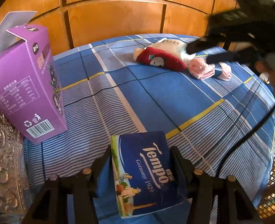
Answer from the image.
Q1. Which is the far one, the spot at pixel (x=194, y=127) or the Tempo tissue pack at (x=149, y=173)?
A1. The spot at pixel (x=194, y=127) sits farther back.

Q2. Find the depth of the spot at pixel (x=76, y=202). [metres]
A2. Approximately 0.045 metres.

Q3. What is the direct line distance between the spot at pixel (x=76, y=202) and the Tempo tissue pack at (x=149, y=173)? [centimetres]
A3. Around 5.8 centimetres, point to point.

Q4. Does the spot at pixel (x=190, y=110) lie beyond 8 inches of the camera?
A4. No

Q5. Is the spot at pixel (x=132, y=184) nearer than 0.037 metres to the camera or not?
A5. No

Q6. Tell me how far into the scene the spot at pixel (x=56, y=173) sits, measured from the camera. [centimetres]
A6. Around 9.7 centimetres.

